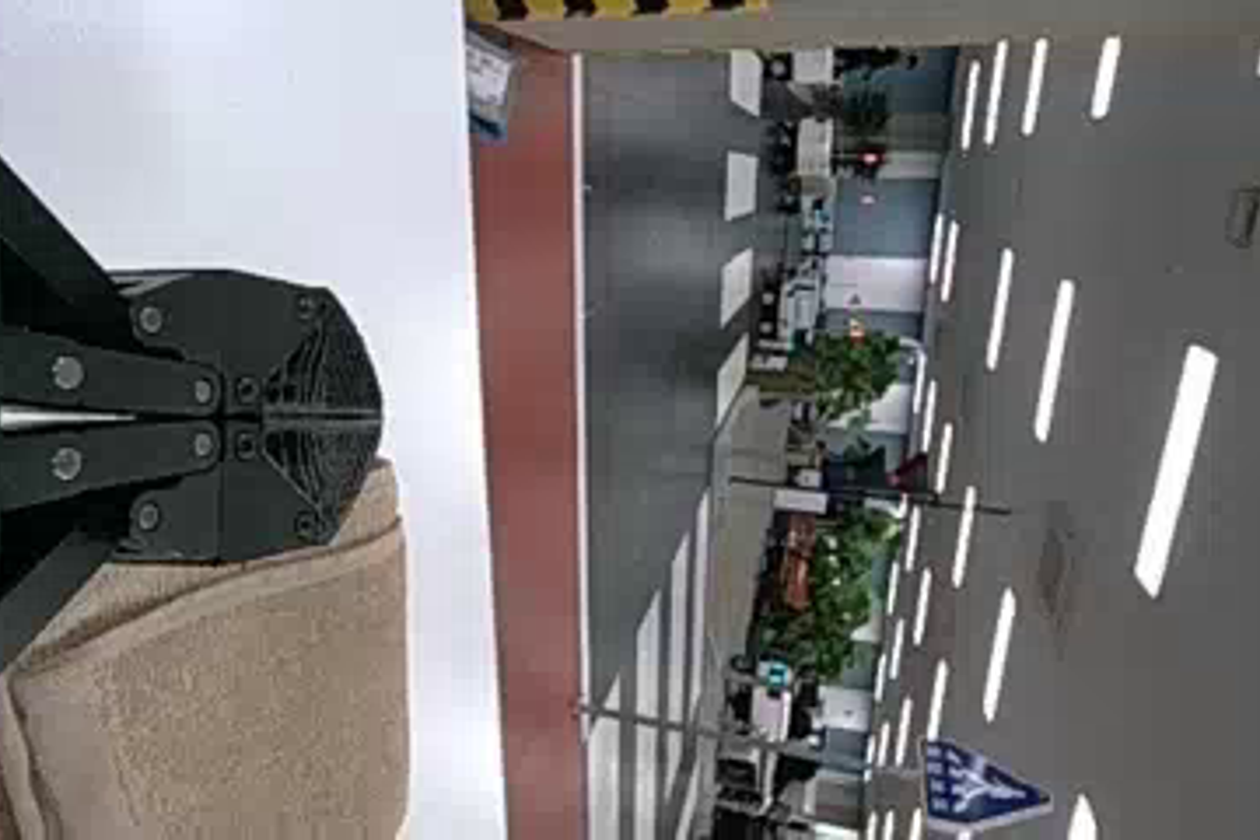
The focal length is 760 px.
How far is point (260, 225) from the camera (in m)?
0.31
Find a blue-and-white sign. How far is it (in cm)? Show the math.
Position in the image: (981, 796)
Edge pixels: (925, 785), (1034, 785)
Size in pixels = 1034 - 925 = 109 px
True size: about 43.9 cm
Distance from the camera = focal length * true size / size in pixels = 760 * 43.9 / 109 = 306.1 cm
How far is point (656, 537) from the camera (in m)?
5.14
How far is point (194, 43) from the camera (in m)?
0.27
